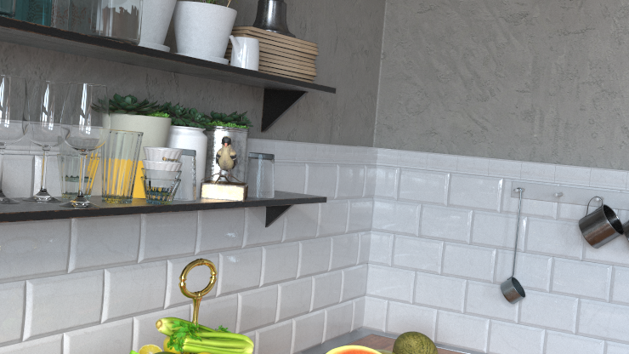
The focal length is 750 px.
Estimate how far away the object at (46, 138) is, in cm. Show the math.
Opposite edges: (50, 80), (38, 201)
True span ≈ 22.0 cm
Span in pixels = √((50 - 38)² + (201 - 80)²) = 122 px
Depth = focal length · true span / span in pixels = 750 · 22.0 / 122 = 135.2 cm
